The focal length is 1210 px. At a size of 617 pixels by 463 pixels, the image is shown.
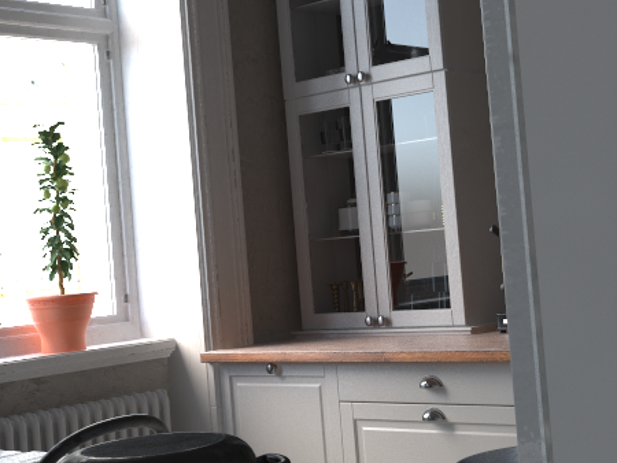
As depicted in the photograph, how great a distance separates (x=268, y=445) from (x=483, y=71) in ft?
5.06

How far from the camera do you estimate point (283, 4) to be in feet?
15.6

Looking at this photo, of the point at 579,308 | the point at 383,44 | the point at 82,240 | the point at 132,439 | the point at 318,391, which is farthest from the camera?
the point at 82,240

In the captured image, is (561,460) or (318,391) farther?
(318,391)

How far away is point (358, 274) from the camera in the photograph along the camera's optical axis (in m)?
4.56

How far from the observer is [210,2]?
4586 mm

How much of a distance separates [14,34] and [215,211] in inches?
37.7

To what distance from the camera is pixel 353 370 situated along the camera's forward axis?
3.97 m

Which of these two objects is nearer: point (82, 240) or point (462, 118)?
point (462, 118)

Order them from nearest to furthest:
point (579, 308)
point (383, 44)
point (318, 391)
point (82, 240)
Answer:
point (579, 308)
point (318, 391)
point (383, 44)
point (82, 240)

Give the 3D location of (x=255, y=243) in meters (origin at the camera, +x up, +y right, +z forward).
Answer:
(-0.04, -0.20, 4.71)

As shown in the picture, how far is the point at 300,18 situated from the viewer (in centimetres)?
471

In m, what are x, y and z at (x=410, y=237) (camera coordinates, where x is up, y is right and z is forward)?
(-0.02, 0.37, 4.38)

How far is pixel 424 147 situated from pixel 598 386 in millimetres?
3953

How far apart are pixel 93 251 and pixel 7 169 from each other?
89 cm

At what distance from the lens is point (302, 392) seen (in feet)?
13.6

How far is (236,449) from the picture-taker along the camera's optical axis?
39.4 inches

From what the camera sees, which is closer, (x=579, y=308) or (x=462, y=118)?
(x=579, y=308)

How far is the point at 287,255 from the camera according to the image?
15.8 feet

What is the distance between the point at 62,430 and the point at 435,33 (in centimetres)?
186

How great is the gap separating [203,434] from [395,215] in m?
3.40

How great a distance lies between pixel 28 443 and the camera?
4.13 meters

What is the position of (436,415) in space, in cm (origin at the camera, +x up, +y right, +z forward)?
(-56, 39, 371)
